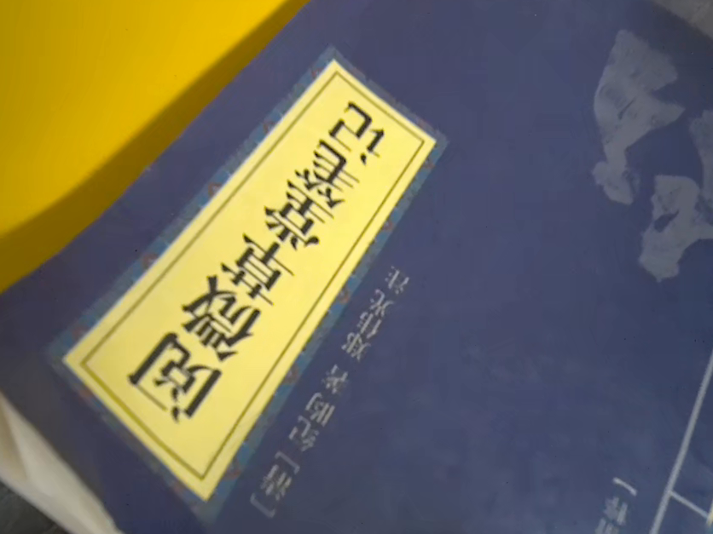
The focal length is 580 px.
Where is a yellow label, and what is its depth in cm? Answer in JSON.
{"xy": [184, 358], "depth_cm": 10.3}
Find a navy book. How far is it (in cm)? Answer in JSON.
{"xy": [378, 370], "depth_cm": 11.3}
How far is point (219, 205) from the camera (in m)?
0.115
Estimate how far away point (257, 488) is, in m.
0.100
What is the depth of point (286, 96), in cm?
12.8
